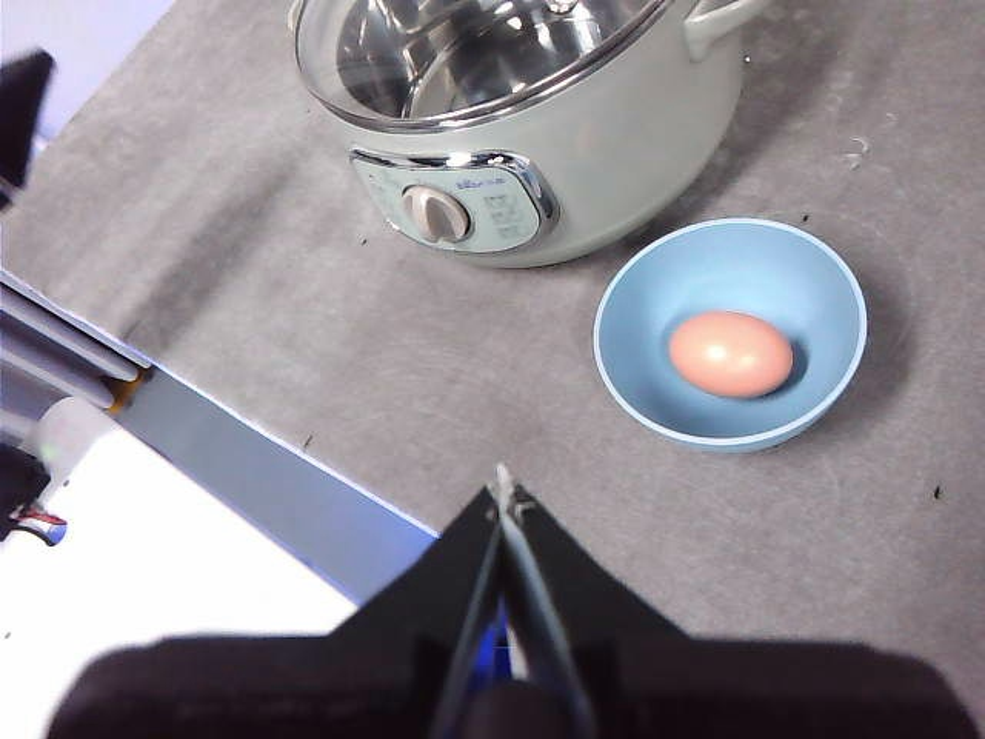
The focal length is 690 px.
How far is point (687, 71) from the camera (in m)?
0.346
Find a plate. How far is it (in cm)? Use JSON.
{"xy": [648, 377], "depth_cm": 36.0}
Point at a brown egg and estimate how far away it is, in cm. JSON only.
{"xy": [731, 353], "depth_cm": 33.2}
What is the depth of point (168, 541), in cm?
44.7
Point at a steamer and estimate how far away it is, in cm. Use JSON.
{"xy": [616, 139], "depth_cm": 34.7}
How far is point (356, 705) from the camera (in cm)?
5.2
